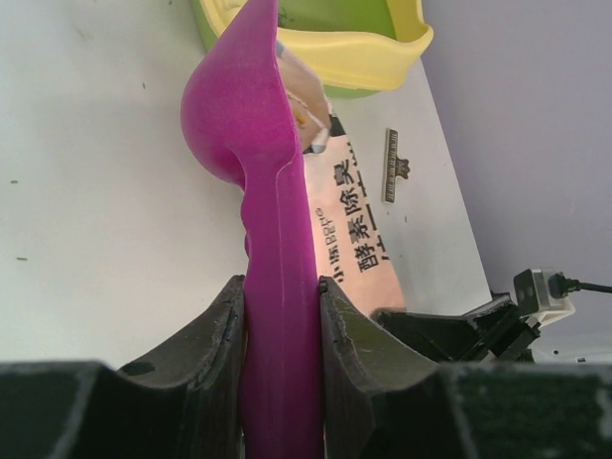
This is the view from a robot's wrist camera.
Measured point to point, the surface at 93,424 and the surface at 159,275 are 428 mm apart.
The z-distance from the camera to the surface at 113,404 is 38 mm.
Relative to the camera, the surface at 599,67 is deeper than the surface at 190,68 by 210 mm.
When the surface at 93,424 and the surface at 126,220 are compared by distance to the camera, the closer is the surface at 93,424.
The z-distance from the camera to the surface at 215,257 is 487 mm.
